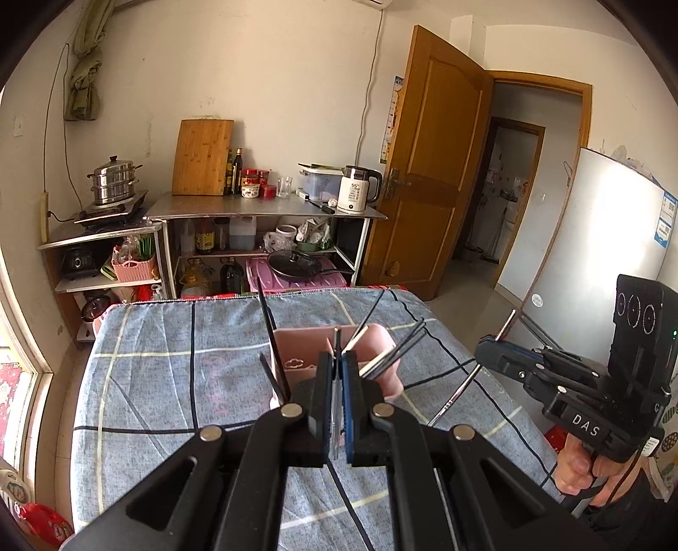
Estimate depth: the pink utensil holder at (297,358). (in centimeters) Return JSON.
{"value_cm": 31.4}
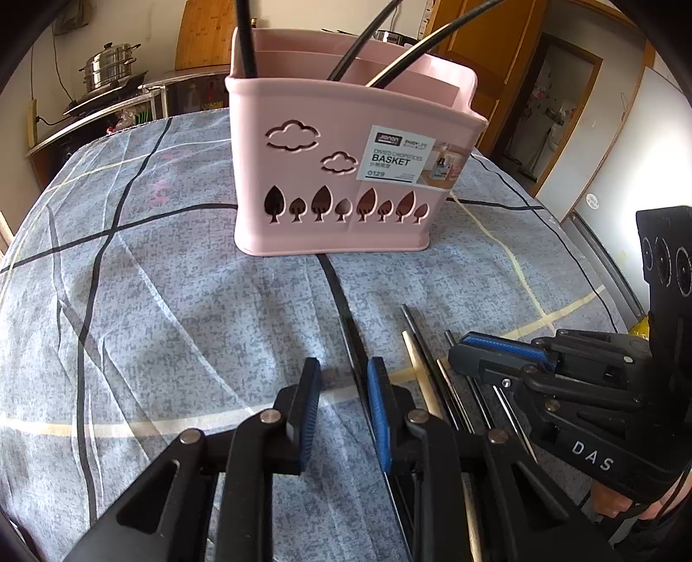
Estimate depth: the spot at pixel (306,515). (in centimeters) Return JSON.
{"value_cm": 8.4}
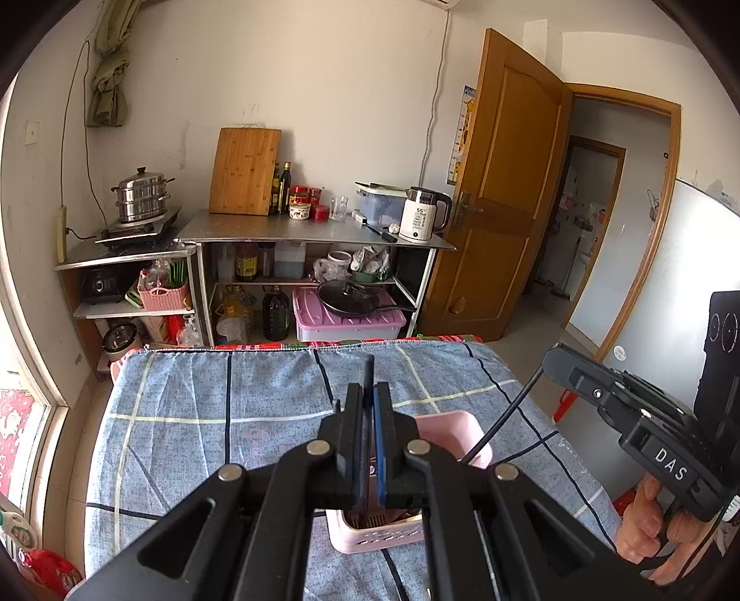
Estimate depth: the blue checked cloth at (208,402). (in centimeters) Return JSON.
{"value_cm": 37.1}
